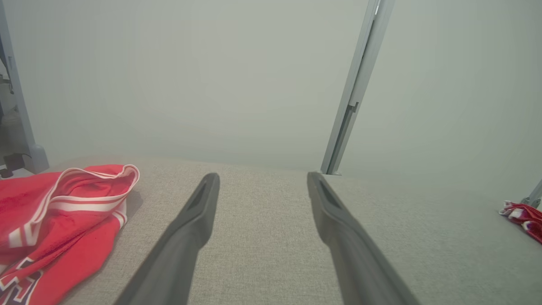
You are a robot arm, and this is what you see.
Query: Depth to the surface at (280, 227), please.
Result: Approximately 298mm.
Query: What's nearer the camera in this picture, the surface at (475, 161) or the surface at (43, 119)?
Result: The surface at (43, 119).
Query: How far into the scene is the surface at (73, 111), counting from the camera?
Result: Approximately 635mm.
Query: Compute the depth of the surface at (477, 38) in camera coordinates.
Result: Approximately 674mm.
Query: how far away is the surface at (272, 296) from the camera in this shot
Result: Approximately 208mm.
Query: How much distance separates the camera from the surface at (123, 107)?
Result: Approximately 650mm.
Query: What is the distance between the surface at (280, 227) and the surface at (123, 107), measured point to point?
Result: Approximately 620mm.
